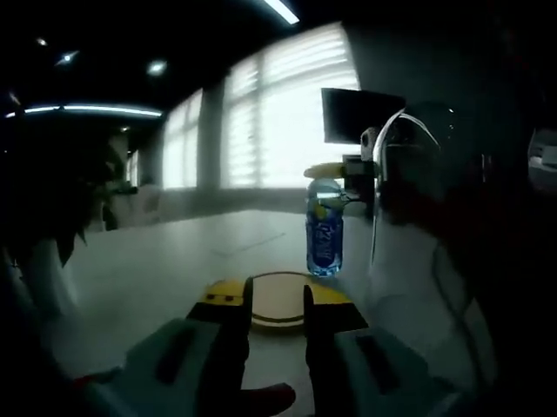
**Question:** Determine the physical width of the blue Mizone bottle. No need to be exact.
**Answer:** 0.06 m.

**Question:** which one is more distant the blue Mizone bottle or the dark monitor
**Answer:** The dark monitor.

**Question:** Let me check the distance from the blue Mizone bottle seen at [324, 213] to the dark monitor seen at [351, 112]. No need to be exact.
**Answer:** 0.97 m.

